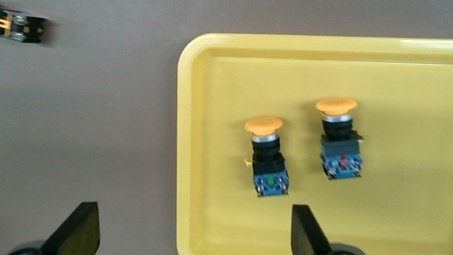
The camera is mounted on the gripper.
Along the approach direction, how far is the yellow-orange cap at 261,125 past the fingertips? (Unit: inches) 6.9 inches
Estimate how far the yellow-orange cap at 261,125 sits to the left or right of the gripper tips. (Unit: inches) 2.1 inches right
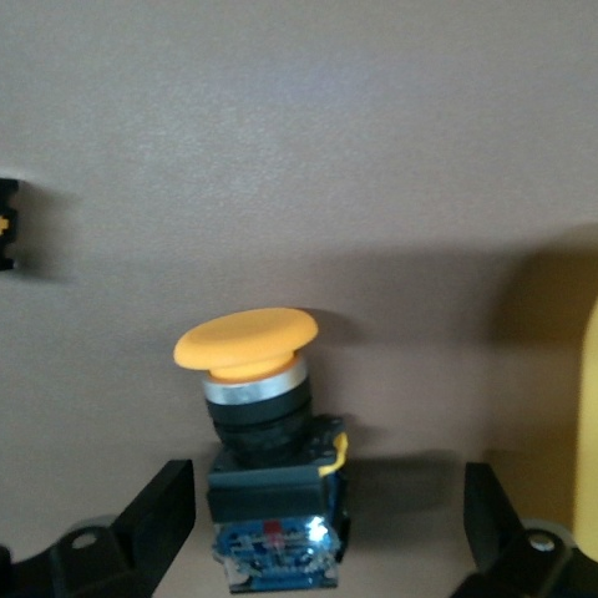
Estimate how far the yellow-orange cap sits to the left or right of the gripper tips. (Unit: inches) 0.8 inches left
